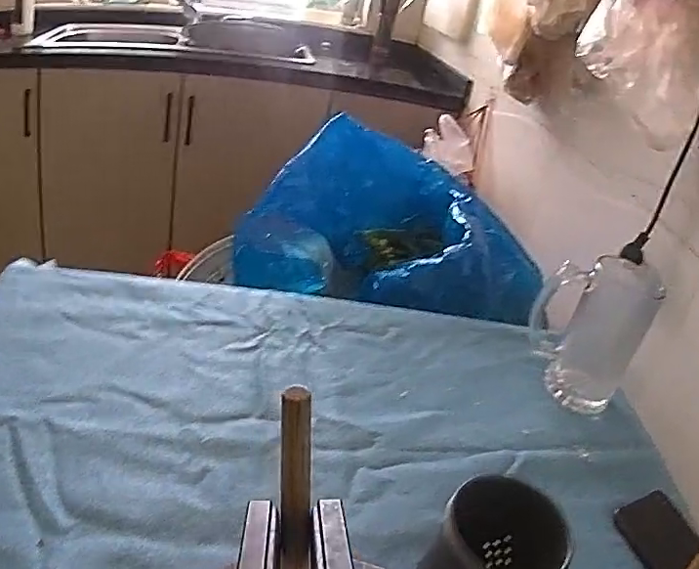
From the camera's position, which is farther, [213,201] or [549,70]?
[213,201]

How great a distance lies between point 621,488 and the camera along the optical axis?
1.661ft

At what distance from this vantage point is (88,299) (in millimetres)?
566

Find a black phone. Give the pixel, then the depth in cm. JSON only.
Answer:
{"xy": [656, 534], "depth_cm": 45.3}

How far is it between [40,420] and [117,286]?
0.204 meters

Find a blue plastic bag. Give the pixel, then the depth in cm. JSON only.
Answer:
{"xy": [380, 227], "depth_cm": 94.4}

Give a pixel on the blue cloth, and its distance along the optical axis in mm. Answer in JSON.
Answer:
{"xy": [105, 414], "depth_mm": 443}

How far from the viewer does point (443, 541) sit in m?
0.313

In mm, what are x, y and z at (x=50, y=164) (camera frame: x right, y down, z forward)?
(-772, -335, 1418)

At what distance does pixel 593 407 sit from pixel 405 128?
1.072m

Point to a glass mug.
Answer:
[597,335]

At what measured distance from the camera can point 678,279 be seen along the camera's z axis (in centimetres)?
71.9

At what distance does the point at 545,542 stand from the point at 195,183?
1353mm

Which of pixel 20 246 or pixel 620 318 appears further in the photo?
pixel 20 246

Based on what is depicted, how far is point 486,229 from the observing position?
879 mm

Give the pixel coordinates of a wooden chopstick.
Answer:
(295, 451)

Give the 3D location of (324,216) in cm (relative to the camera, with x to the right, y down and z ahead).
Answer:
(-3.6, -10.0, 87.9)

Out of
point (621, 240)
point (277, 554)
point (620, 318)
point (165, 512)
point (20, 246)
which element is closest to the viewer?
point (277, 554)

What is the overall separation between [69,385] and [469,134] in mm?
1212

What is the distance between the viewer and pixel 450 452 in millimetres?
500

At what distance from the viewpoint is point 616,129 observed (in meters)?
0.875

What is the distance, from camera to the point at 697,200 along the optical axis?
27.17 inches
